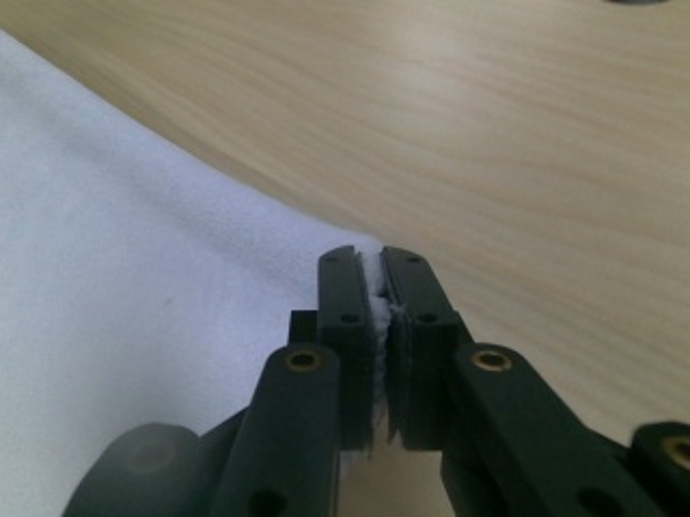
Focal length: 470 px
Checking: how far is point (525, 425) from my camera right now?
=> 5.8 cm
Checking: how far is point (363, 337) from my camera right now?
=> 7.8 cm
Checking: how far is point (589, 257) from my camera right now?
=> 16.9 cm
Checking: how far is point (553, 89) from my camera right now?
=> 21.8 cm
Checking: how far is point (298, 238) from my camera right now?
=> 17.3 cm
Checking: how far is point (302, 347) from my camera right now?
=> 7.3 cm
